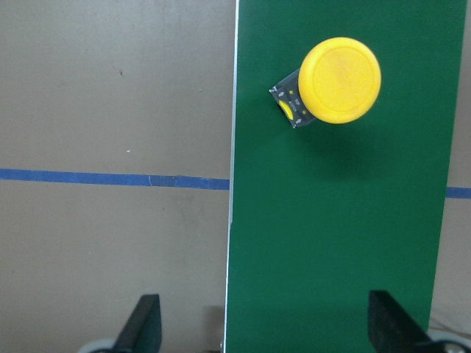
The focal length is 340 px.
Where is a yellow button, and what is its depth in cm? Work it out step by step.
Position in the image: (339, 84)
Edges: (339, 37), (339, 123)
Apparent span = 123 - 37 = 86 px
True span ~ 3.9 cm
Distance = focal length * true span / apparent span = 340 * 3.9 / 86 = 15.4 cm
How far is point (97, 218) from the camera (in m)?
0.31
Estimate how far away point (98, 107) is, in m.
0.30
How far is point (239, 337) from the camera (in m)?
0.25
